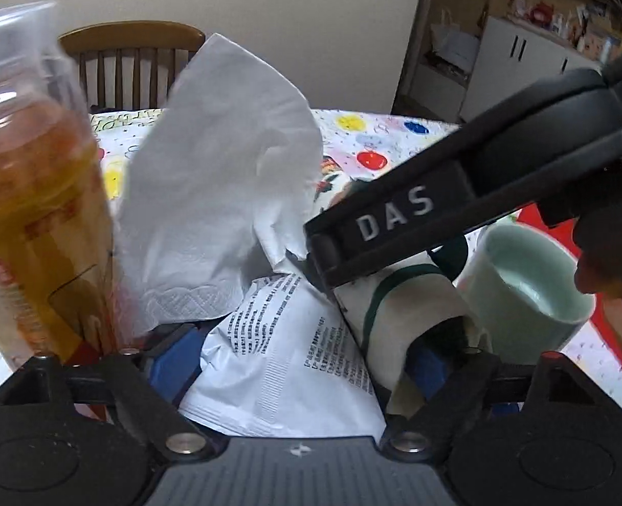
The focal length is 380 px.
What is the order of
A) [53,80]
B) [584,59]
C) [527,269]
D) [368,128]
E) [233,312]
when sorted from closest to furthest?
1. [53,80]
2. [233,312]
3. [527,269]
4. [368,128]
5. [584,59]

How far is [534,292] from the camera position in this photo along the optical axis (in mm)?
246

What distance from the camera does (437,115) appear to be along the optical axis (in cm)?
267.7

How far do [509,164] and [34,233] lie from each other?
0.386 ft

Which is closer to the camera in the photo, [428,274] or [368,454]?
[368,454]

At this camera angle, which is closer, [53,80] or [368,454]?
[368,454]

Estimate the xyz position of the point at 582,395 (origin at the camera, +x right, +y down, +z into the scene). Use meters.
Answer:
(0.064, 0.034, 0.069)

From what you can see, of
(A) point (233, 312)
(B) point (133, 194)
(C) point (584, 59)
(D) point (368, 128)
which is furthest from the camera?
(C) point (584, 59)

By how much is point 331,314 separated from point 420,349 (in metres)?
0.05

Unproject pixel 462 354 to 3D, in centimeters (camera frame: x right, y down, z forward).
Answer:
(4.4, 3.0, 10.3)

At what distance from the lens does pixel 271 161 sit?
169 mm

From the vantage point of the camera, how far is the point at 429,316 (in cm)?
10.9

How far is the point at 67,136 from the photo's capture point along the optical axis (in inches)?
3.51

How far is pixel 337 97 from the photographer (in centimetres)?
122.6

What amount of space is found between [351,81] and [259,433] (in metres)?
1.26

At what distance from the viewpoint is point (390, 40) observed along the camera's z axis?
1.14m

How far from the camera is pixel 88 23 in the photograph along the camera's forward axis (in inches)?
30.14

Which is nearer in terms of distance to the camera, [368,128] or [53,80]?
[53,80]

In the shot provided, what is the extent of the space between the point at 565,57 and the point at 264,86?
7.430ft

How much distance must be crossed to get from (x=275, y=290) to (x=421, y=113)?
9.789 ft

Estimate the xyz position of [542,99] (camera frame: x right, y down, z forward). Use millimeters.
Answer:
(44, -29, 59)

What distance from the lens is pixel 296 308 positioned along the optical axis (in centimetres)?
15.4

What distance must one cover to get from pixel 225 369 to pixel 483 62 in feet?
8.69
